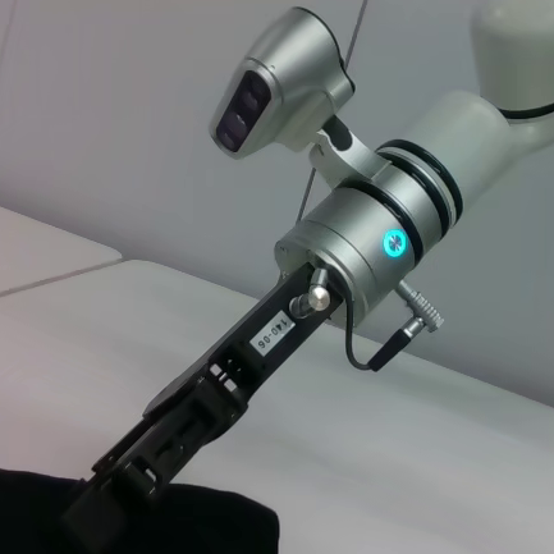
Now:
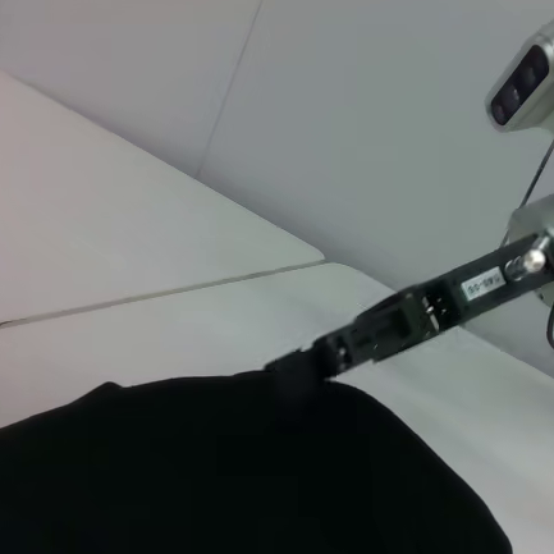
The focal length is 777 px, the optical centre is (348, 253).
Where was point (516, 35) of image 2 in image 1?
[277, 10]
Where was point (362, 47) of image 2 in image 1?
[128, 37]
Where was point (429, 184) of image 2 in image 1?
[219, 167]
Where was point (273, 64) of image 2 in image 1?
[36, 63]
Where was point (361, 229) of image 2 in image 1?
[158, 222]
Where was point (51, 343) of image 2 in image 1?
out of view
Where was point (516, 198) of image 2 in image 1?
[304, 170]
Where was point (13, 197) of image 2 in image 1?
out of view
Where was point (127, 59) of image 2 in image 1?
out of view
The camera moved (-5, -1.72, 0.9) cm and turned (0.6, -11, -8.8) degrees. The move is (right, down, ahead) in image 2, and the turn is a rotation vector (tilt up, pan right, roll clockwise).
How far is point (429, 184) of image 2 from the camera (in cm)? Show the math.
Same point in image 1: (219, 167)
Lens distortion: small
Corrected for the turn = (219, 167) rotated by (-0.6, 11, 8.8) degrees = (383, 169)
Disparity in x = 383 − 429 = -46 px
Pixels from centre = 383 − 348 = 35 px
Depth = (focal length × move right − pixels from centre × move ahead) / disparity = (777 × (-5) − 35 × 0.9) / (-46) = (-3885 − 31.5) / (-46) = -3916.5 / (-46) = 85.1 cm
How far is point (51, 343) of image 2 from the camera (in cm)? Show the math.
Same point in image 1: out of view, so can't triangulate
Depth ≈ 46.0 cm
